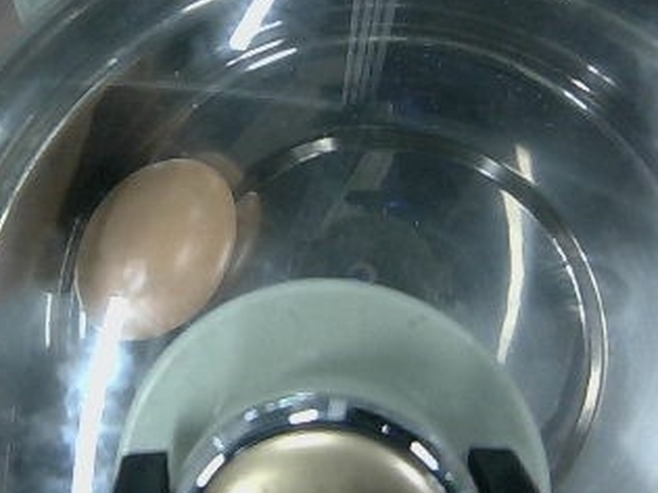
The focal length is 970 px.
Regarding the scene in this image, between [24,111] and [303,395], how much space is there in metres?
0.111

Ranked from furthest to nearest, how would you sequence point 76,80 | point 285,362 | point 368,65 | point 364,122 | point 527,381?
point 527,381, point 364,122, point 368,65, point 76,80, point 285,362

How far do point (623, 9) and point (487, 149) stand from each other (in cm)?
6.6

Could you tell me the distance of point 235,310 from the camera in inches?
6.74

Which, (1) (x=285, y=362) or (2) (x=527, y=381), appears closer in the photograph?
(1) (x=285, y=362)

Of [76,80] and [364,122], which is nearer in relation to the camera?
[76,80]

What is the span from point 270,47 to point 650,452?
0.483 ft

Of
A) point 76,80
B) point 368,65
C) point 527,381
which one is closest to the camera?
point 76,80

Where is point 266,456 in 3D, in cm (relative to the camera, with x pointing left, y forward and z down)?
(0.9, 14.0, 2.9)

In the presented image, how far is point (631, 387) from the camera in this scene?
10.78 inches

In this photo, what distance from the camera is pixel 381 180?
0.921 feet

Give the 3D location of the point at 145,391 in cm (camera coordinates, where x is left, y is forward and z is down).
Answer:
(3.2, 17.0, 2.5)

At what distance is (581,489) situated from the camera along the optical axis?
0.285 metres

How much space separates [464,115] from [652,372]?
8.4cm

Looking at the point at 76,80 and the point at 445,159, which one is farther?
the point at 445,159

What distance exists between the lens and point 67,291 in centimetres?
25.1

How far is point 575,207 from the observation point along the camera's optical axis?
26.9cm

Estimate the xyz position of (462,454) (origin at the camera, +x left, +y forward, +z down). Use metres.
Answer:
(-0.021, 0.163, 0.033)

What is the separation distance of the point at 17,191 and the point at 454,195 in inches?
4.85

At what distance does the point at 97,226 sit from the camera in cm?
25.5

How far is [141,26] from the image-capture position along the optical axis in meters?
0.220

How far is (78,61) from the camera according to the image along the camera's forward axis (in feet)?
0.718

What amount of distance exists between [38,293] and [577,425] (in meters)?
0.155
